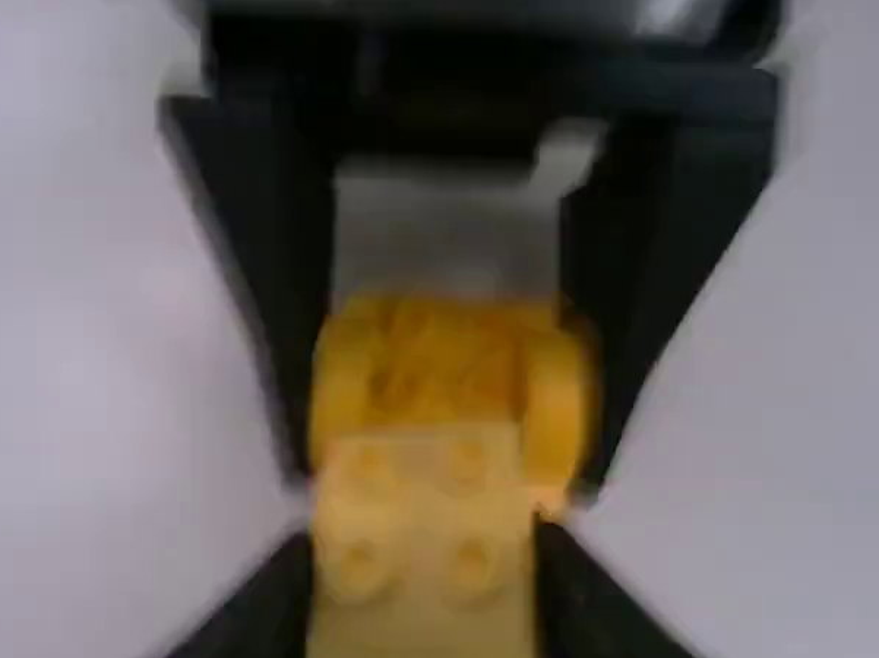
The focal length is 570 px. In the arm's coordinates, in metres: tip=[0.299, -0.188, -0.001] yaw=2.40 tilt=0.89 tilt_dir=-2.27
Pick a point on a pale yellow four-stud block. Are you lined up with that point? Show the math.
Pale yellow four-stud block: at (419, 550)
Where the gripper would land if it went straight down: (426, 550)
Error right in the picture ~ -0.001 m
Error up in the picture ~ -0.001 m
Picture right, in the arm's axes = (cos(yaw), sin(yaw)) = (cos(2.40), sin(2.40)) = (-0.737, 0.675)
Picture up, in the arm's axes = (-sin(yaw), cos(yaw)) = (-0.675, -0.737)
Move = error right * picture right + error up * picture up = -0.001 * (-0.737, 0.675) + (-0.001) * (-0.675, -0.737) = (0.001, 0.000) m
New position = tip + move = (0.299, -0.188) + (0.001, 0.000) = (0.300, -0.188) m
Length of the move = sqrt(0.001**2 + 0.000**2) = 0.001 m
Lined up (within 0.02 m)? 0.001 < 0.02, so yes
